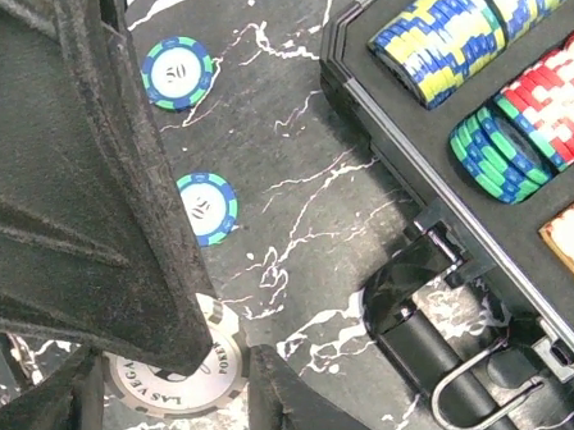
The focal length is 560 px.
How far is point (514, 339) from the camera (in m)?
0.23
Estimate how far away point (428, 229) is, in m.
0.23
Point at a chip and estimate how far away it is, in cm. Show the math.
Location: (177, 67)
Edges: (178, 37), (178, 110)
Apparent span = 110 - 37 = 73 px
True span ~ 4.1 cm
Depth = focal length * true span / apparent span = 560 * 4.1 / 73 = 31.5 cm
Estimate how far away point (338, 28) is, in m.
0.24
